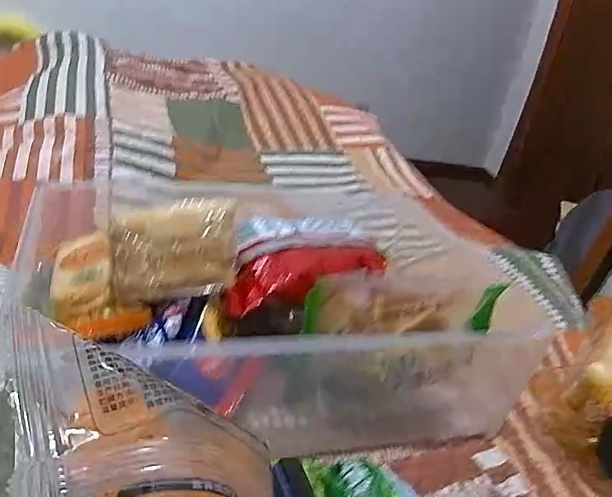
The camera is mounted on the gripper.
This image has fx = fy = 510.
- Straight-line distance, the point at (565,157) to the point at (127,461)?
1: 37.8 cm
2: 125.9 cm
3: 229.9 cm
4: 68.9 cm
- 3: 229.9 cm
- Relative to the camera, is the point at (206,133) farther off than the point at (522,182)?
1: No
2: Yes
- 1: No
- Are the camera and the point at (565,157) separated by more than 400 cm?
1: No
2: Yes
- 1: No
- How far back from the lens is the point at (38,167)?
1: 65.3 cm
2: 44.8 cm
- 2: 44.8 cm
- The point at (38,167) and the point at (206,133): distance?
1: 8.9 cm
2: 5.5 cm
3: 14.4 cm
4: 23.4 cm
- 4: 23.4 cm
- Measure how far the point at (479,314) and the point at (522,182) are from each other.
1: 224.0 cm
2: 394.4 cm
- 1: 224.0 cm
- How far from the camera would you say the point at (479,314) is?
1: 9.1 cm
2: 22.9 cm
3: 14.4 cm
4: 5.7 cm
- 2: 22.9 cm
